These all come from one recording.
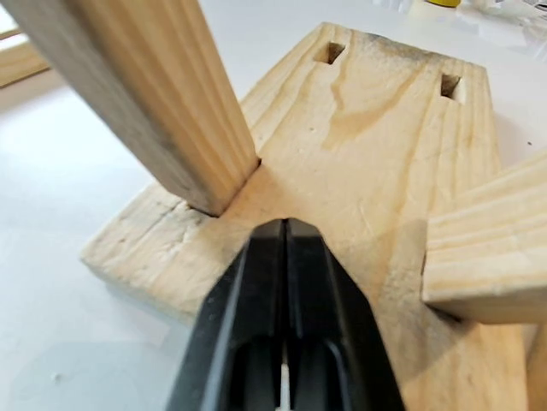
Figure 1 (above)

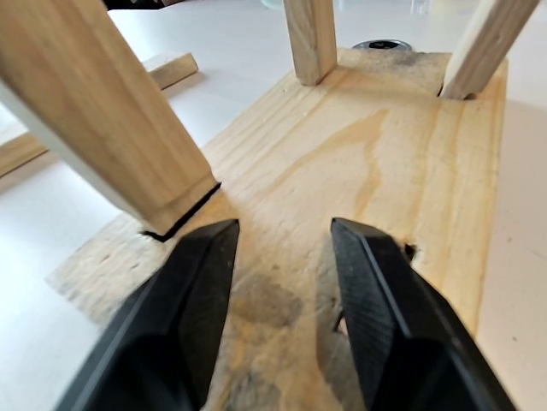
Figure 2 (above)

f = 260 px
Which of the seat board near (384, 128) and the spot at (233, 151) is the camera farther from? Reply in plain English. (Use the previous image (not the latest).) The seat board near (384, 128) sits farther back.
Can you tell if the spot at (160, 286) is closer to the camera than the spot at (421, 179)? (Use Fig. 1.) yes
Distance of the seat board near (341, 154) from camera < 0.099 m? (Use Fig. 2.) no
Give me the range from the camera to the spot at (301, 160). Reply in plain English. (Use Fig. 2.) 0.135 m or so.
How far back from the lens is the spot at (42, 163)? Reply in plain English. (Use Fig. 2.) About 0.185 m from the camera.
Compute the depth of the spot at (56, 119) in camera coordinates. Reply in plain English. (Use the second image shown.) Somewhere near 0.072 m.
